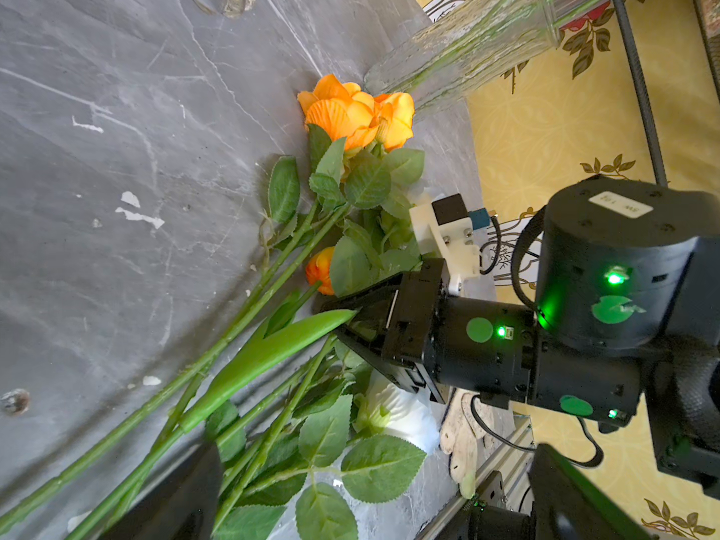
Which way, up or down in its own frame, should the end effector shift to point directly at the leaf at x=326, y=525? Move down.
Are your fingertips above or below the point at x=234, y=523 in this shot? The fingertips appear above the point at x=234, y=523 in the shot.
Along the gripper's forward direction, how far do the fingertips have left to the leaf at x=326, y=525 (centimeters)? 5.4 cm along the approach axis.
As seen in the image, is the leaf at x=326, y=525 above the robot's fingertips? No.
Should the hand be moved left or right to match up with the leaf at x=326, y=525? For the leaf at x=326, y=525, it's left.
